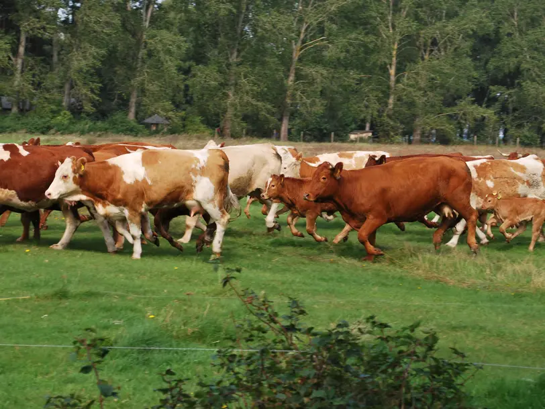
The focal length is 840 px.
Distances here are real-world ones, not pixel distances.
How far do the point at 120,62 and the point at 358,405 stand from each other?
64.1 meters

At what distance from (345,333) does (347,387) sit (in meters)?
0.38

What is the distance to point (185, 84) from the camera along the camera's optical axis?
248ft

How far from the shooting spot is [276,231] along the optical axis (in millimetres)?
20031

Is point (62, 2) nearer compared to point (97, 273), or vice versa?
point (97, 273)

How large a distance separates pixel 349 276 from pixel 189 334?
5153 mm

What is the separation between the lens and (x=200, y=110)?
224 feet

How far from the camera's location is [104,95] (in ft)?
232

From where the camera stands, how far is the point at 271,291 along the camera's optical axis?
12250 millimetres

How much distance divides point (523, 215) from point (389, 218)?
4.01 meters

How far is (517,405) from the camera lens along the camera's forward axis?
23.7ft

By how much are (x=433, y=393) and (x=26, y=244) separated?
474 inches

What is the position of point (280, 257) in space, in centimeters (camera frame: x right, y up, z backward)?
(15, -101, -1602)

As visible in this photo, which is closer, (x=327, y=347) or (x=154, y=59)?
(x=327, y=347)

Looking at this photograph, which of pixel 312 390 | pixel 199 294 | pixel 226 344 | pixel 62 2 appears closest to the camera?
pixel 312 390

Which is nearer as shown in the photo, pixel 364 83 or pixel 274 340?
pixel 274 340

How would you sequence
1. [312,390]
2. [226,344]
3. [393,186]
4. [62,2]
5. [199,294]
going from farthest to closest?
1. [62,2]
2. [393,186]
3. [199,294]
4. [226,344]
5. [312,390]

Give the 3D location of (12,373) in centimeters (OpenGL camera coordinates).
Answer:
(-250, -162, -806)

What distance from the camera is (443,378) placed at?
5.90 meters

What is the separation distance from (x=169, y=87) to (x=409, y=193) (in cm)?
5095

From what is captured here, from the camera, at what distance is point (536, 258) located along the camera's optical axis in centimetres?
1714

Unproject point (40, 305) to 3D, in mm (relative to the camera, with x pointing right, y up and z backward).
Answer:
(-2958, -1293, -10688)

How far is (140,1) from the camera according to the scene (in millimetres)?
67188
